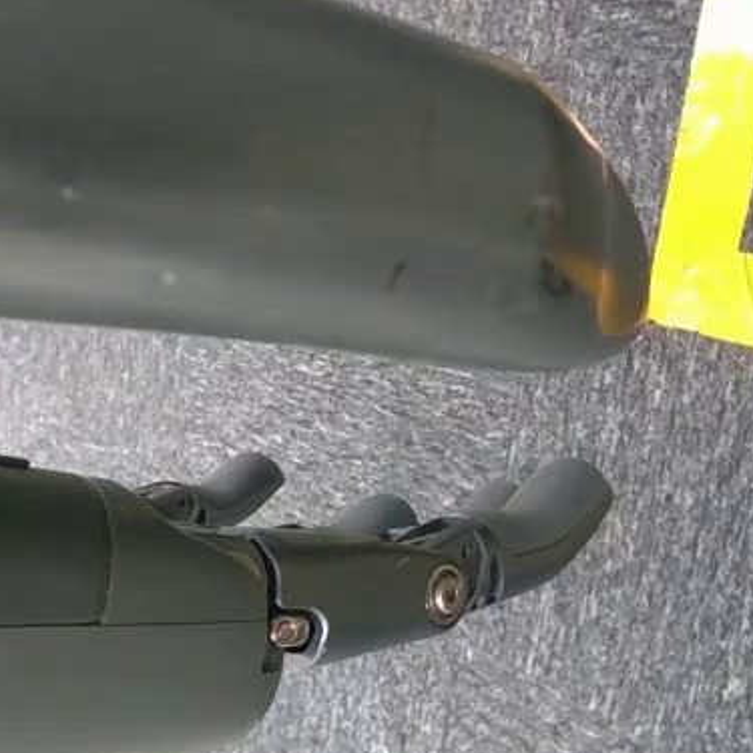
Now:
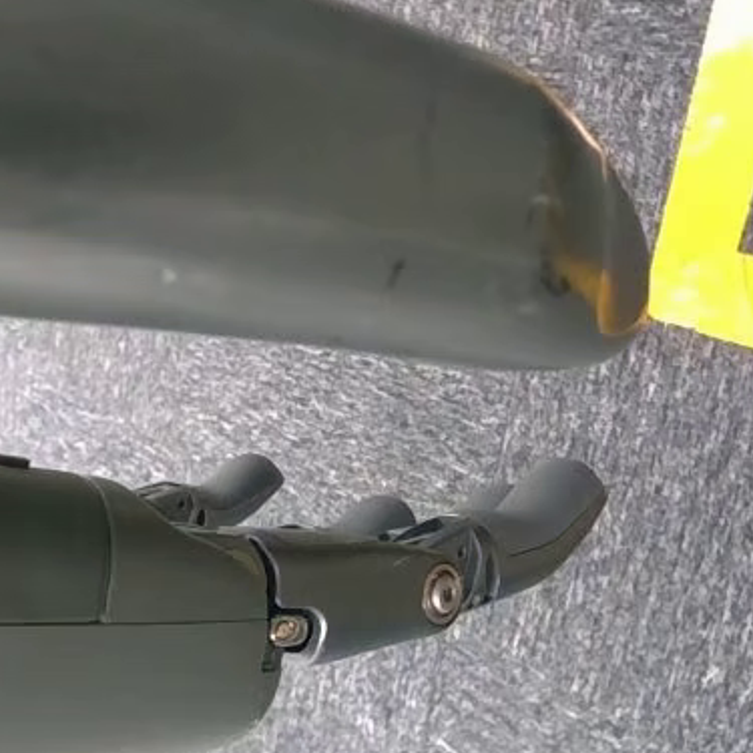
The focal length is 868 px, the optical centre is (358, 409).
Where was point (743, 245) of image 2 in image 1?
[744, 244]
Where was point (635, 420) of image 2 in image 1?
[642, 428]
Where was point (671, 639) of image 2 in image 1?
[689, 651]
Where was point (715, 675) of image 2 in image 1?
[736, 687]
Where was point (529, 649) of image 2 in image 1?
[543, 667]
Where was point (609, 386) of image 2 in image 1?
[614, 394]
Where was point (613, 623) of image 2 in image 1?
[628, 637]
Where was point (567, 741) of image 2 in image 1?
out of view
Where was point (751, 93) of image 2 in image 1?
[745, 91]
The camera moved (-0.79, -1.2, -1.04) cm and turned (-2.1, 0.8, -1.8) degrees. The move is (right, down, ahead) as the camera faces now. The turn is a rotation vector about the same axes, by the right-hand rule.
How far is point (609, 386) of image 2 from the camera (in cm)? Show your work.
In image 1: (614, 394)
Lens distortion: small
Corrected for the turn = (614, 394) rotated by (2.1, -0.8, 1.8) degrees = (602, 370)
Disparity in y = 370 − 386 = -16 px
Pixels from centre = 370 − 409 = -39 px
Depth = (focal length × move down − pixels from centre × move ahead) ÷ disparity = (868 × (-1.2) − (-39) × (-1.04)) ÷ (-16) = (-1041.6 − 40.56) ÷ (-16) = -1082.16 ÷ (-16) = 67.6 cm
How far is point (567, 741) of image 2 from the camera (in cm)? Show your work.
In image 1: out of view, so can't triangulate
Depth ≈ 72.4 cm
